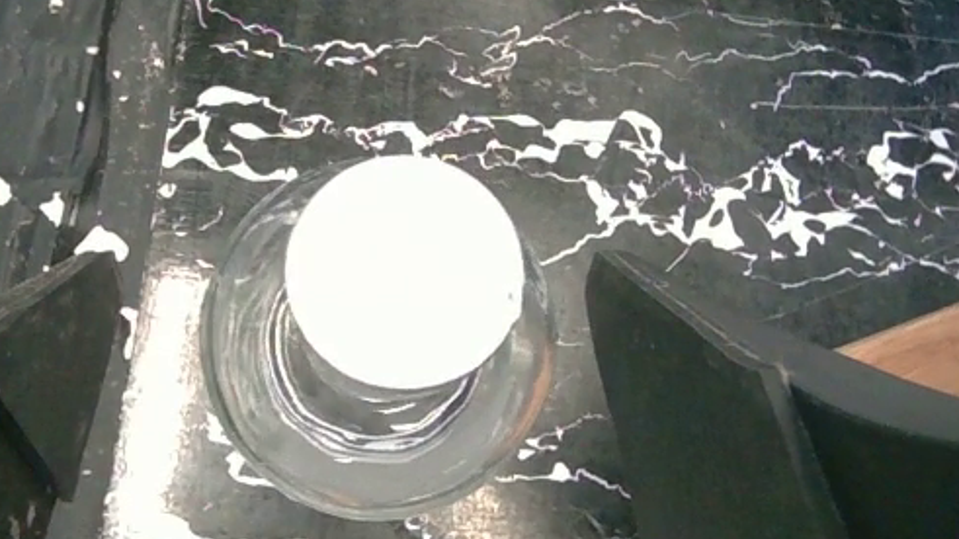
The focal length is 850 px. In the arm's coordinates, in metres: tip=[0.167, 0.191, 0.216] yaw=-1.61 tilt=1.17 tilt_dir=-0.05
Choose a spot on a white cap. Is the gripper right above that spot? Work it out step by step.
White cap: at (405, 248)
Where the gripper would land: (352, 267)
Offset right in the picture ≈ 0.006 m
Offset up in the picture ≈ -0.003 m
Picture right, in the arm's axes = (cos(yaw), sin(yaw)) = (cos(-1.61), sin(-1.61)) = (-0.039, -0.999)
Picture up, in the arm's axes = (-sin(yaw), cos(yaw)) = (0.999, -0.039)
Move = offset right * picture right + offset up * picture up = 0.006 * (-0.039, -0.999) + (-0.003) * (0.999, -0.039) = (-0.003, -0.006) m
New position = tip + move = (0.167, 0.191) + (-0.003, -0.006) = (0.164, 0.185) m
Distance to move = sqrt((-0.003)^2 + (-0.006)^2) = 0.007 m
Lined up (within 0.02 m)? 0.007 < 0.02, so yes
